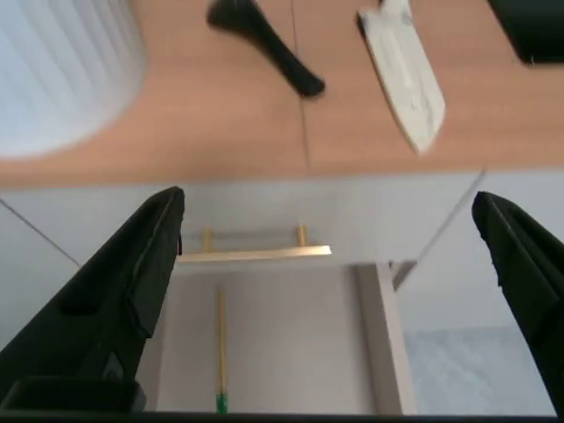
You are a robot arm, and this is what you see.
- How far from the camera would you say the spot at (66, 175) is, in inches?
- 11.6 in
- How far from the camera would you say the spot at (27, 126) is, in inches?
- 10.6 in
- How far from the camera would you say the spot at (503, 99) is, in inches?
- 13.5 in
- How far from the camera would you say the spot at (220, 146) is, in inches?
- 12.0 in
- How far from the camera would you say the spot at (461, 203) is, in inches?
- 16.1 in
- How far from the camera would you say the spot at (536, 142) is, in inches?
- 12.7 in
